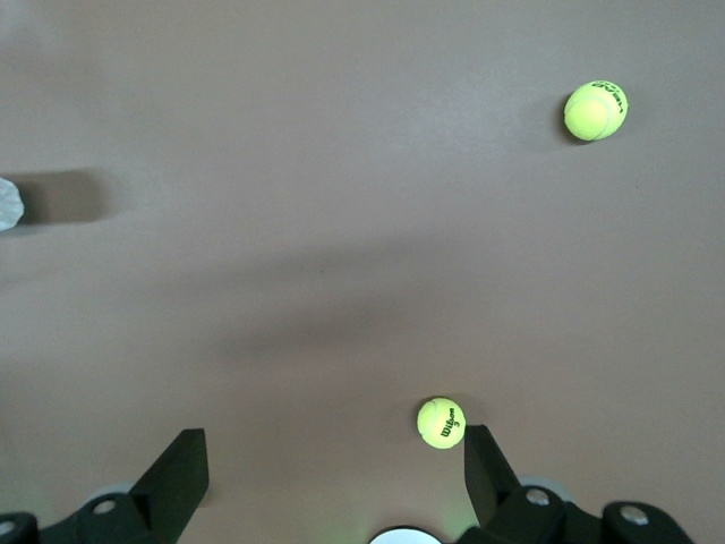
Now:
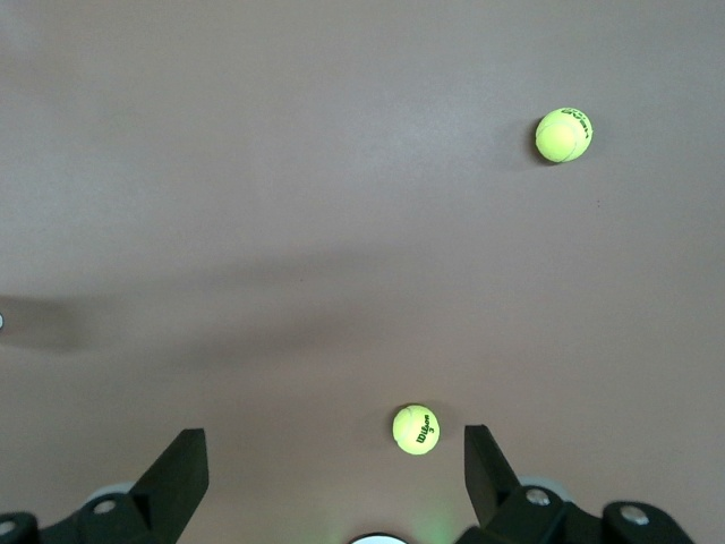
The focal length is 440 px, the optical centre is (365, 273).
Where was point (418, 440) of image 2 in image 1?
[443, 434]
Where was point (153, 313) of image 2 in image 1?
[179, 306]
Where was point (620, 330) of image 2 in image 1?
[661, 320]
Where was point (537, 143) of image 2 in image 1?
[566, 121]
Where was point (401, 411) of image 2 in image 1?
[426, 405]
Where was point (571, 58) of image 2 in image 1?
[603, 26]
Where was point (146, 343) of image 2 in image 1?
[173, 336]
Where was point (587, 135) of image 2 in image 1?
[621, 109]
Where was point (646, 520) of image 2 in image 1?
on the gripper
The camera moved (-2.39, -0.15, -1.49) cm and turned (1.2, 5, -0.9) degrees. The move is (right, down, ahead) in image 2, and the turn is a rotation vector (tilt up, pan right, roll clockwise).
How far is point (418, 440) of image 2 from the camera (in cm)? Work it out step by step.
Match in image 1: (443, 434)
Lens distortion: small
Corrected for the turn = (443, 434) rotated by (-1.2, -5, 0.9) degrees = (402, 444)
Parallax in x = 402 − 418 = -16 px
Pixels from centre = 402 − 365 = 37 px
Depth = (focal length × move right − pixels from centre × move ahead) / parallax = (440 × (-2.39) − 37 × (-1.49)) / (-16) = (-1051.6 − (-55.13)) / (-16) = -996.47 / (-16) = 62.3 cm
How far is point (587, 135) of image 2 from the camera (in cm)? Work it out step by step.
Match in image 1: (621, 109)
Lens distortion: small
Corrected for the turn = (621, 109) rotated by (-1.2, -5, 0.9) degrees = (573, 130)
Parallax in x = 573 − 587 = -14 px
Pixels from centre = 573 − 365 = 208 px
Depth = (focal length × move right − pixels from centre × move ahead) / parallax = (440 × (-2.39) − 208 × (-1.49)) / (-14) = (-1051.6 − (-309.92)) / (-14) = -741.68 / (-14) = 53.0 cm
